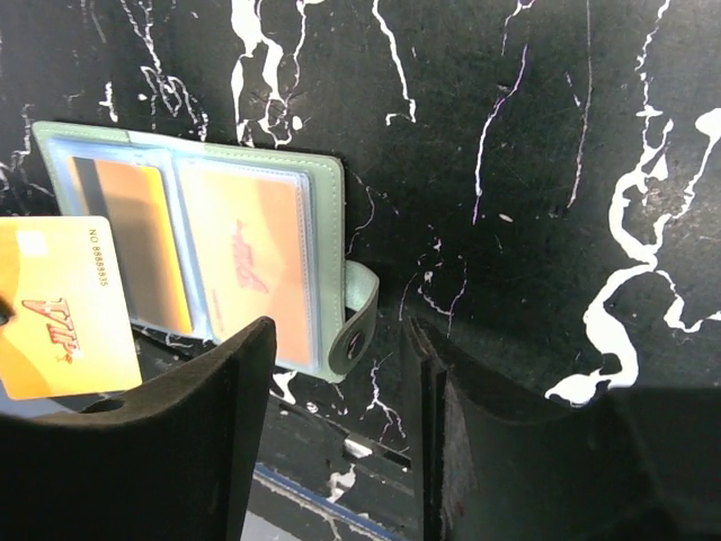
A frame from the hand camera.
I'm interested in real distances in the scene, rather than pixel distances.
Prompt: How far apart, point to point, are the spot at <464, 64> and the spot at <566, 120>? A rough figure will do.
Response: 0.03 m

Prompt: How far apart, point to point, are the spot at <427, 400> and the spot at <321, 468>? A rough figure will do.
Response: 0.18 m

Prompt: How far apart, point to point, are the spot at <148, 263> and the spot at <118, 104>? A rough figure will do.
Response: 0.07 m

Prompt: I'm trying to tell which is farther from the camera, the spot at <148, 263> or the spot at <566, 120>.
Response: the spot at <148, 263>

